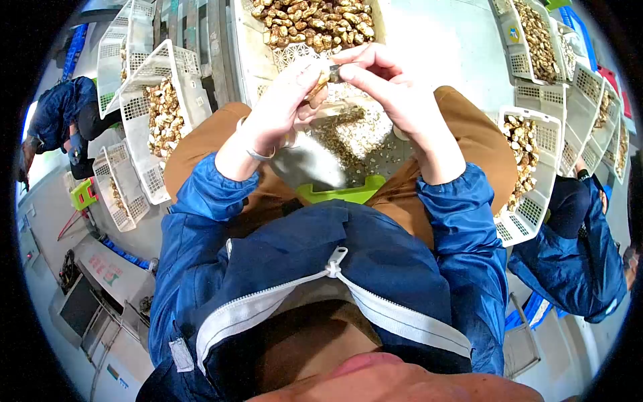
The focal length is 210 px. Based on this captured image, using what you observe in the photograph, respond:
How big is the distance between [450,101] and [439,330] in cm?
47.7

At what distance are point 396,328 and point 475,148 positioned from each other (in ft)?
0.97

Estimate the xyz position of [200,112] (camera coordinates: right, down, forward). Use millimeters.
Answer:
(-396, -267, 476)

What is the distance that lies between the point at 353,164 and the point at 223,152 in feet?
1.99

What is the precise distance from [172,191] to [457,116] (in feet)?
1.96

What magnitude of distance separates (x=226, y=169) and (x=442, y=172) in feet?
0.88

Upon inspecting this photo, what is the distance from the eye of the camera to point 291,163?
821mm

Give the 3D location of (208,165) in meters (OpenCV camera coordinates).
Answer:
(-0.172, -0.051, 0.244)

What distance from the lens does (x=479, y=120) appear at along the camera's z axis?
30.7cm

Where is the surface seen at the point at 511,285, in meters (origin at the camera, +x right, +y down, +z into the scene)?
(1.600, 0.748, 1.203)

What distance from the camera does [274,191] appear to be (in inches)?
16.62

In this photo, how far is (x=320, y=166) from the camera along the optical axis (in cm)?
82.0

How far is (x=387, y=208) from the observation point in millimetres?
400

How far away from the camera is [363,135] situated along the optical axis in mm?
736

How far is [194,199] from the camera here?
9.89 inches

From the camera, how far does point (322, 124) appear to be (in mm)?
729

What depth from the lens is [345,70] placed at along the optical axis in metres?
0.18
